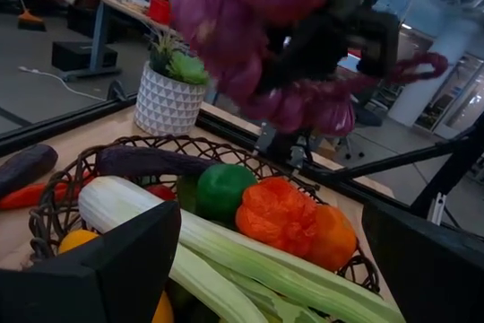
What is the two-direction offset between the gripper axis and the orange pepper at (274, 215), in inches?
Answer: Go 0.5 inches right and 2.9 inches down.
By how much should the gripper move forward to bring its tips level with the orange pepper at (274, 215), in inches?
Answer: 5.0 inches along the approach axis.
